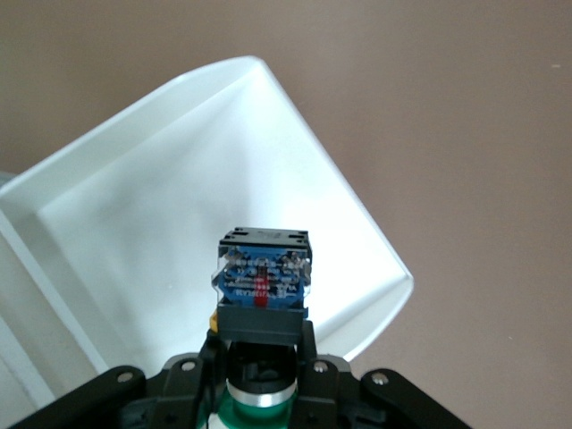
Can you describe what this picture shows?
A black gripper holds a green push-button switch with a clear-sided block on its end, above a white plastic bin on a plain brownish surface.
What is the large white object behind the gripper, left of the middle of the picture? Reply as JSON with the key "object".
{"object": "white plastic bin"}
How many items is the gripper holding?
The gripper is holding one item.
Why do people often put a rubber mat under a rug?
It keeps the rug from sliding around on the floor.
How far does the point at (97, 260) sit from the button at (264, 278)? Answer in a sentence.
The distance from the button at (264, 278) to the point at (97, 260) is 26.8 centimetres.
